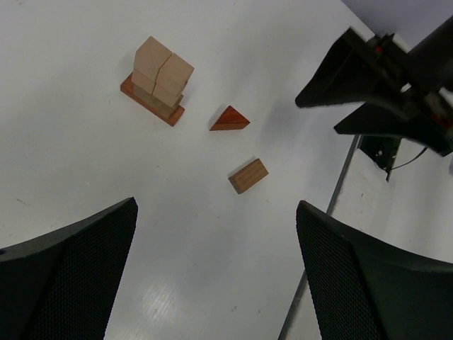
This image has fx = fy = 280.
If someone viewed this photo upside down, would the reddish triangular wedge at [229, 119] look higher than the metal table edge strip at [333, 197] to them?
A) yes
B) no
B
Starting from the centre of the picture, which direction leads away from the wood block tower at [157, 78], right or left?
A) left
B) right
B
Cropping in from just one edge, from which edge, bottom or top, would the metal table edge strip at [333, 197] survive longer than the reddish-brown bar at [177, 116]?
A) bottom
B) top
B
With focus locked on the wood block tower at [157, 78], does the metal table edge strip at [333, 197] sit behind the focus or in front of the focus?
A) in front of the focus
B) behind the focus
B
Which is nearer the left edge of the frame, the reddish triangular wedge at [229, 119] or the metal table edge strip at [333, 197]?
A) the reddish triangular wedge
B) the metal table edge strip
A
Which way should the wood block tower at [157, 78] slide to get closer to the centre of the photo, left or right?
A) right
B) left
A
